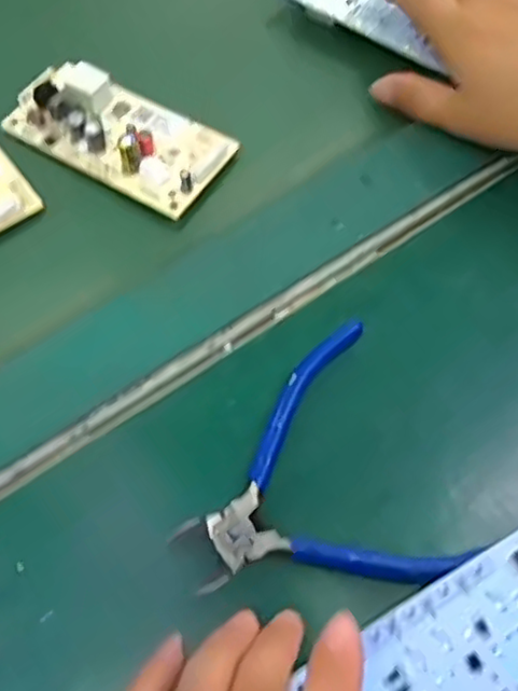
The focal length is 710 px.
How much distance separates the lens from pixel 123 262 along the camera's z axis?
0.337 m

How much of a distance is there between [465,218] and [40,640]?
0.258 m

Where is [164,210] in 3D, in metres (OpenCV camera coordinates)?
(-0.046, -0.065, 0.335)

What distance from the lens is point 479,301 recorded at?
326mm

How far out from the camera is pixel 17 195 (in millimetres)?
337

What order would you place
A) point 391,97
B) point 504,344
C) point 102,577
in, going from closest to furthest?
1. point 102,577
2. point 504,344
3. point 391,97

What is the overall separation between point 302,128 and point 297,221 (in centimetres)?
6.5

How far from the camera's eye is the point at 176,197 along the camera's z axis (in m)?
0.338

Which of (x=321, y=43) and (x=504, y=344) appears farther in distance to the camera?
(x=321, y=43)

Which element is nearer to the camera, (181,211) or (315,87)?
(181,211)

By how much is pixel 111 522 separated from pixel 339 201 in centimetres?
18.0

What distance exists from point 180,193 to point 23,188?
7.9cm

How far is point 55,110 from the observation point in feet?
1.170

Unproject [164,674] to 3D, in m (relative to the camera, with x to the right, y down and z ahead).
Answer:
(-0.032, 0.110, 0.236)

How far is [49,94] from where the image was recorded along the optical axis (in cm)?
35.7

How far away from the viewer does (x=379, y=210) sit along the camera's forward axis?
13.22 inches

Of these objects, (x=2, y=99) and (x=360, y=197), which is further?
(x=2, y=99)

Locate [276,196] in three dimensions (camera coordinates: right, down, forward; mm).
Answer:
(8, -72, 344)

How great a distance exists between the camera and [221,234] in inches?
13.33

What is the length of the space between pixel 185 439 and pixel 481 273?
0.155 m

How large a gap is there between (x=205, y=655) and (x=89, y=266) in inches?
7.26

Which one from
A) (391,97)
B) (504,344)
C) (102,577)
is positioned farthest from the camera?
(391,97)

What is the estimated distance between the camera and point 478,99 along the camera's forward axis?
12.94 inches
